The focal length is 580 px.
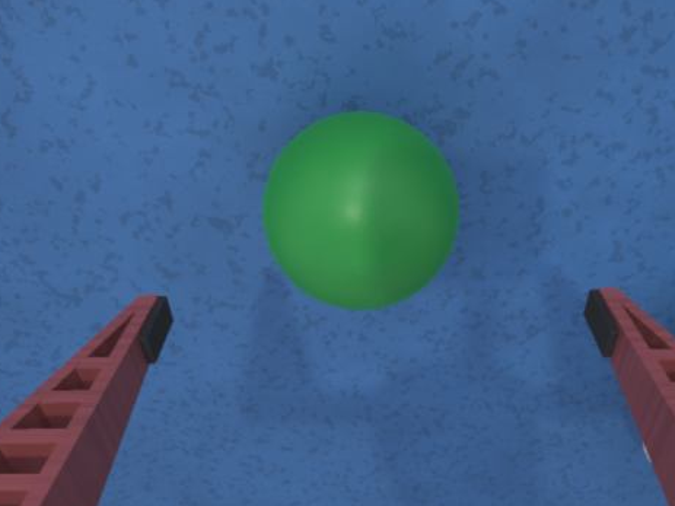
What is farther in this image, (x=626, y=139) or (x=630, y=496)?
(x=630, y=496)

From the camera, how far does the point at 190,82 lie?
0.690ft

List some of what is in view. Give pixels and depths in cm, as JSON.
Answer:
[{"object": "ball", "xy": [360, 210], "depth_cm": 16.6}]

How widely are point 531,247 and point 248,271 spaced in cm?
12.3

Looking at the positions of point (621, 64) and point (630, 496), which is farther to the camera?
point (630, 496)

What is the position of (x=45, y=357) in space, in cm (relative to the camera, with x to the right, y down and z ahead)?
(-14.1, 5.1, 28.8)

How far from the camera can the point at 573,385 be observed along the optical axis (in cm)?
29.3

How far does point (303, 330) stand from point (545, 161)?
5.19 inches

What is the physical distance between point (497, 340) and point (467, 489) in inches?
4.94

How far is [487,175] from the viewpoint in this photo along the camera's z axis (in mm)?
227

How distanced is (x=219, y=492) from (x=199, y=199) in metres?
0.204

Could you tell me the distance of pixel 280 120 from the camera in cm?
21.7

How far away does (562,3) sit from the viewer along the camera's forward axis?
0.191 meters

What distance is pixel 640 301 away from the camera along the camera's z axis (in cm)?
26.0

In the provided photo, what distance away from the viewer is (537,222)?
238 millimetres

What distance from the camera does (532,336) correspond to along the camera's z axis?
27.4cm

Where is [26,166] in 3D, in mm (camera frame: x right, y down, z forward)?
(-118, -32, 231)
